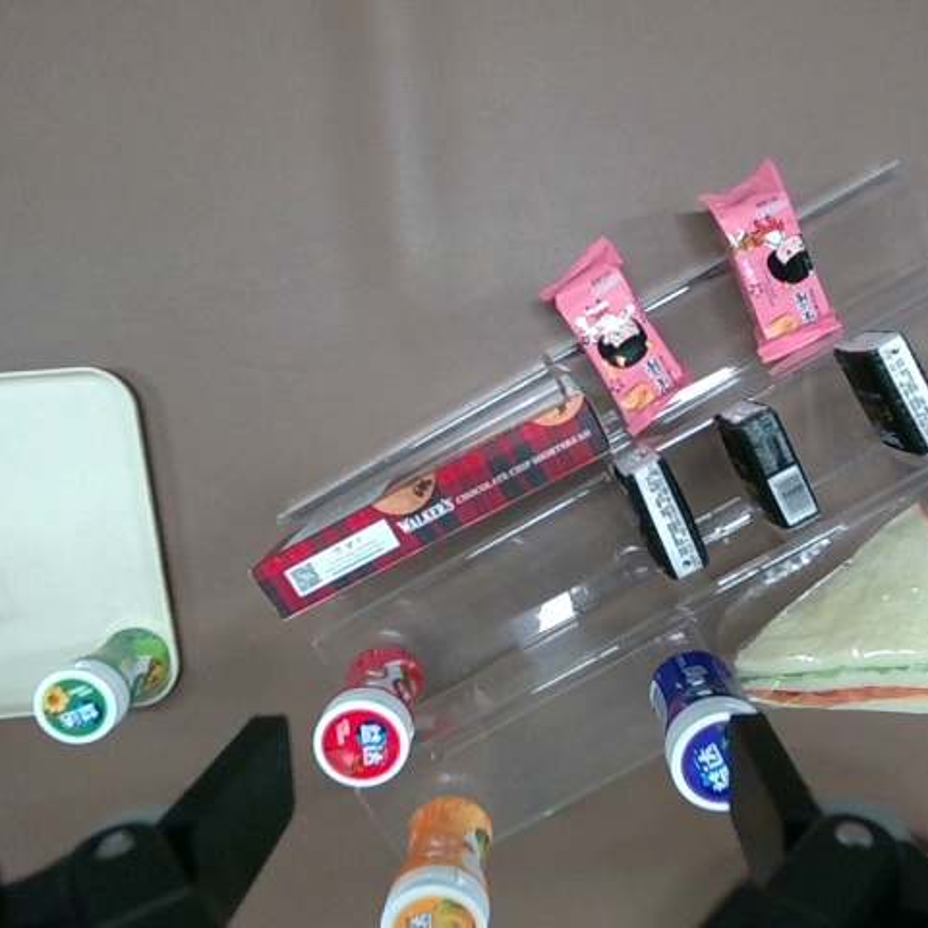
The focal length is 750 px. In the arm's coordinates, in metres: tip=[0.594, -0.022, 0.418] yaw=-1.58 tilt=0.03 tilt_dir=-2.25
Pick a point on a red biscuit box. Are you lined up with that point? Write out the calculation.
Red biscuit box: pixel (354, 540)
Where the gripper would land: (538, 476)
Gap right in the picture ≈ -0.117 m
Gap up in the picture ≈ -0.038 m
Picture right, in the arm's axes = (cos(yaw), sin(yaw)) = (cos(-1.58), sin(-1.58)) = (-0.009, -1.000)
Picture up, in the arm's axes = (-sin(yaw), cos(yaw)) = (1.000, -0.009)
Move = gap right × picture right + gap up × picture up = -0.117 × (-0.009, -1.000) + (-0.038) × (1.000, -0.009) = (-0.037, 0.117) m
Goal = tip + move = (0.594, -0.022) + (-0.037, 0.117) = (0.557, 0.095) m
Length of the move = √((-0.037)² + 0.117²) = 0.123 m
Lined up (within 0.02 m)? 0.123 ≥ 0.02, so no
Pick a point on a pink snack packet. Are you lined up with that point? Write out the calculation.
Pink snack packet: pixel (793, 314)
Where the gripper would land: (538, 476)
Gap right in the picture ≈ 0.174 m
Gap up in the picture ≈ 0.101 m
Picture right, in the arm's axes = (cos(yaw), sin(yaw)) = (cos(-1.58), sin(-1.58)) = (-0.009, -1.000)
Picture up, in the arm's axes = (-sin(yaw), cos(yaw)) = (1.000, -0.009)
Move = gap right × picture right + gap up × picture up = 0.174 × (-0.009, -1.000) + 0.101 × (1.000, -0.009) = (0.099, -0.175) m
Goal = tip + move = (0.594, -0.022) + (0.099, -0.175) = (0.693, -0.197) m
Length of the move = √(0.099² + (-0.175)²) = 0.201 m
Lined up (within 0.02 m)? 0.201 ≥ 0.02, so no
